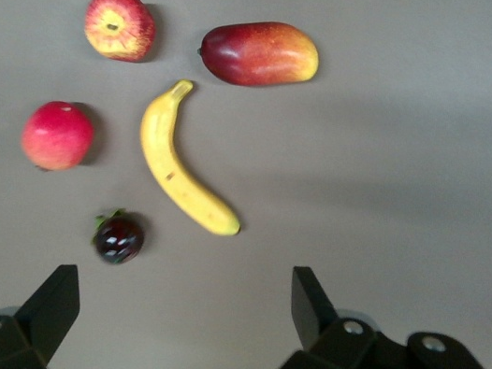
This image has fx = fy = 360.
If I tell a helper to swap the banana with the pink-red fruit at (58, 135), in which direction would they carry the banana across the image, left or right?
left
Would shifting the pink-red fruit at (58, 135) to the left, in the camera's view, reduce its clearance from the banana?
no
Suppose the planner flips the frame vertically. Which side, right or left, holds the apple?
left
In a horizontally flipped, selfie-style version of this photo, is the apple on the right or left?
right
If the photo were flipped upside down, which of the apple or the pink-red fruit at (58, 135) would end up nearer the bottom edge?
the apple
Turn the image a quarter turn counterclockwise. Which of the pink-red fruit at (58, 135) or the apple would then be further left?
the apple
